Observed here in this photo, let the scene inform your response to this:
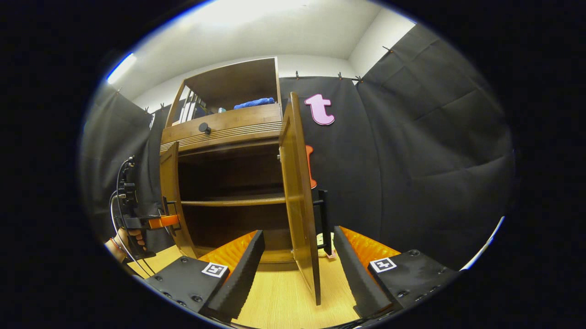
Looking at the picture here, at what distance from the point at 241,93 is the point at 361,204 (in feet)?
3.706

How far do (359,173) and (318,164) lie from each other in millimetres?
268

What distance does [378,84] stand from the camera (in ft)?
2.535

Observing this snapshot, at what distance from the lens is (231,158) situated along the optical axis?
29.81 inches

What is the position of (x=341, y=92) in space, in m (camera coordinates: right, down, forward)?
(0.362, -0.646, 0.939)

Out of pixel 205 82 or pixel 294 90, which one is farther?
pixel 294 90

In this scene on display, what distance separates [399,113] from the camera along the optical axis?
0.668 metres

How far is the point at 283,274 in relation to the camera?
430 millimetres

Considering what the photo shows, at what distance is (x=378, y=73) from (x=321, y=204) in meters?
1.136

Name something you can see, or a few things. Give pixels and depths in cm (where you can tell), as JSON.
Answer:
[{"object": "small plush toy", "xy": [320, 239]}, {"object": "bare shelf", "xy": [233, 201]}, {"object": "light wooden floor", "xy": [274, 301]}, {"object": "blue cloth", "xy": [254, 103], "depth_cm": 50.9}]

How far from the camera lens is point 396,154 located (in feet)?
2.399

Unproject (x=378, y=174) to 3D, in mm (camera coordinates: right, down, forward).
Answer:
(546, 46, 841)

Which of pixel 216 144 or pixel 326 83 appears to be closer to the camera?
pixel 216 144

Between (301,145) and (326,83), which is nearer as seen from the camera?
(301,145)

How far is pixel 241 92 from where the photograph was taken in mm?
811

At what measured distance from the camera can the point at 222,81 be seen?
2.224 ft

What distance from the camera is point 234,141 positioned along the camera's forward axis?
17.69 inches

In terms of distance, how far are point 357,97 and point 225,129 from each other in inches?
38.95
